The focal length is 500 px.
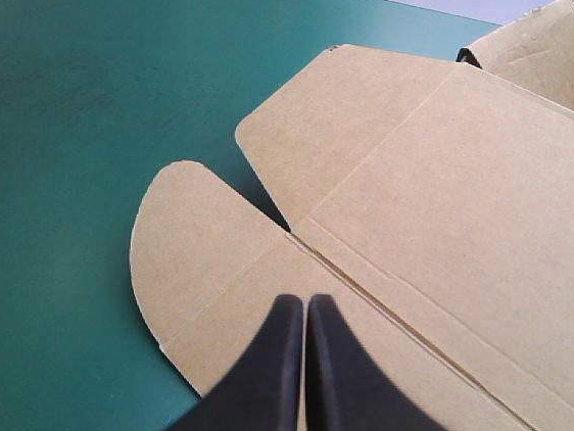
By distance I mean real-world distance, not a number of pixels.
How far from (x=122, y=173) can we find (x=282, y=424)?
0.346 metres

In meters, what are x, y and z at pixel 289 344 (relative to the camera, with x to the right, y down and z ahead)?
(0.000, 0.024, 0.094)

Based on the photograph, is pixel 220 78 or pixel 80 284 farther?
pixel 220 78

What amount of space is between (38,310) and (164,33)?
363 mm

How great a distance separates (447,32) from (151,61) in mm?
364

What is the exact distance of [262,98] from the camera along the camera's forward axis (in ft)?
1.571

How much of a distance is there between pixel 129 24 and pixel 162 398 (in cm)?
44.2

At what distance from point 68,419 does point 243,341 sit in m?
0.093

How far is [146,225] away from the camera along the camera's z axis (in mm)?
339

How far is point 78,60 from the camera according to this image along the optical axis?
1.632 ft

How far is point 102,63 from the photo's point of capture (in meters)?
0.498

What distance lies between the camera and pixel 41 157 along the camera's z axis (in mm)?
392

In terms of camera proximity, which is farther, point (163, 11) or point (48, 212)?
point (163, 11)

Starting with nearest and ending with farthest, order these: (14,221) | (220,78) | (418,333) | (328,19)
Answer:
(418,333), (14,221), (220,78), (328,19)

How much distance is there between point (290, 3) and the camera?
25.37 inches

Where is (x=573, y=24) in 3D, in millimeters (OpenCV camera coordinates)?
(248, -166, 430)

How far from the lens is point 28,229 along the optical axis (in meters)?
0.340

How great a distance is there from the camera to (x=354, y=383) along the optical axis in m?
0.082

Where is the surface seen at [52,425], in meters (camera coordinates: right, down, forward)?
(-0.113, 0.101, 0.253)

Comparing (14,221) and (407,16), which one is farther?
(407,16)

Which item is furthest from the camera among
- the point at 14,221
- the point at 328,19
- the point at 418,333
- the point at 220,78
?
the point at 328,19

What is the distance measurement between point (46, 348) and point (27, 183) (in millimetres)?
143

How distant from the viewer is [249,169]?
403 millimetres
